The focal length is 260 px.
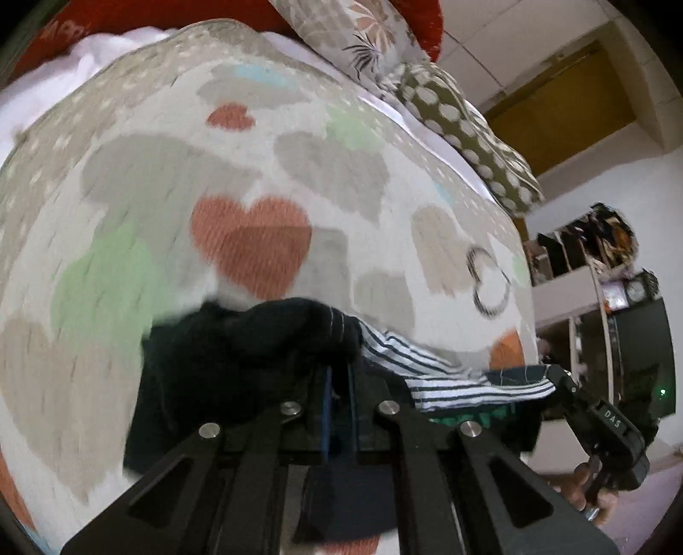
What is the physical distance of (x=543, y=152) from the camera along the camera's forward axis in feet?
5.969

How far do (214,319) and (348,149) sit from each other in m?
0.220

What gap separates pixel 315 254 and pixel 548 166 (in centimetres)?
314.1

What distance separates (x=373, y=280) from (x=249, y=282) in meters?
0.106

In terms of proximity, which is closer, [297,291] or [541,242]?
[297,291]

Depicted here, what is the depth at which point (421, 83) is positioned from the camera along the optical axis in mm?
357

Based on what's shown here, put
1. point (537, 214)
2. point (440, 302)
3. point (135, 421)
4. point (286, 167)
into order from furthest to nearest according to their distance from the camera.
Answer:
point (537, 214), point (440, 302), point (286, 167), point (135, 421)

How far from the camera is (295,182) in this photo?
212mm

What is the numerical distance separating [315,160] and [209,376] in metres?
0.204

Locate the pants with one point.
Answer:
(239, 366)

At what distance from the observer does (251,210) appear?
7.26 inches

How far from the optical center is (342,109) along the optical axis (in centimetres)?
28.2

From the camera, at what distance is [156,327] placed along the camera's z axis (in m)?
0.128

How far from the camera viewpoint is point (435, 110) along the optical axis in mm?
379

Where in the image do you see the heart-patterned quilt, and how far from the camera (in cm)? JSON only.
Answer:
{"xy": [256, 179], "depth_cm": 19.3}

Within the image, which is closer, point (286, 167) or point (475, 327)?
point (286, 167)

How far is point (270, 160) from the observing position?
0.670 feet

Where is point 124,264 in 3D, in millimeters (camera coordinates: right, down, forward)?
(-136, -14, 125)

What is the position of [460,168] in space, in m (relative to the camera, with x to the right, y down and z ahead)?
(0.235, -0.229, 0.430)
